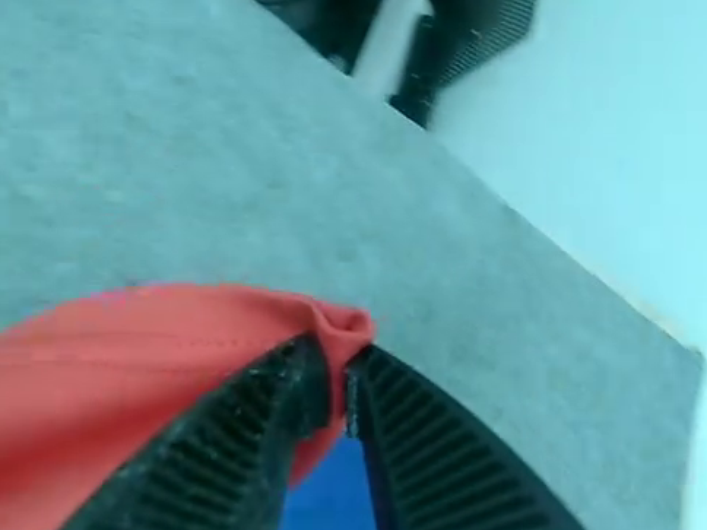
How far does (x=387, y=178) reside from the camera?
1.238 ft

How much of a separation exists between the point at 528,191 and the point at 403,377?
71.6 centimetres

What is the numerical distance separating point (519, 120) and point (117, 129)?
0.678m

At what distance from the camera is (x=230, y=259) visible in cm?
31.9

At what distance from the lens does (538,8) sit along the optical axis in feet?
3.179

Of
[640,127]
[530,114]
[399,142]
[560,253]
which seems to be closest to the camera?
[399,142]

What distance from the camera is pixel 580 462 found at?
414 mm

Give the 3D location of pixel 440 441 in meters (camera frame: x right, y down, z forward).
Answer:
(0.014, 0.028, 0.103)

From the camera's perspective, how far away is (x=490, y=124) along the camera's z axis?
36.97 inches

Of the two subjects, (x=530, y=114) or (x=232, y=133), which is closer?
(x=232, y=133)

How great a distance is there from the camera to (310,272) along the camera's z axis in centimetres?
34.0

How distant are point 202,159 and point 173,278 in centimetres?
6.1

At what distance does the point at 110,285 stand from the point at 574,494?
0.980 ft

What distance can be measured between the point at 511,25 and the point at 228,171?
2.679 feet

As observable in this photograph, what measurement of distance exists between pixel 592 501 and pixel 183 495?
38.3 centimetres

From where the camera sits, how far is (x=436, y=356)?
1.216 ft

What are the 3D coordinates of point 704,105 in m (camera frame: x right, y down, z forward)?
(0.336, -0.152, 0.627)

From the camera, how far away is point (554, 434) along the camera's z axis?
1.332 ft

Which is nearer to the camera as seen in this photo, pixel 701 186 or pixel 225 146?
pixel 225 146

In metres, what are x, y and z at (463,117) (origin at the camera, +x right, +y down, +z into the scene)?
(0.169, -0.226, 1.011)

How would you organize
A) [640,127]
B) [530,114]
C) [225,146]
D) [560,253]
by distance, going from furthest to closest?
[530,114], [640,127], [560,253], [225,146]

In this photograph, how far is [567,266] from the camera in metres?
0.443

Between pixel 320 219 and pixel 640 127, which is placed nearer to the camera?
pixel 320 219
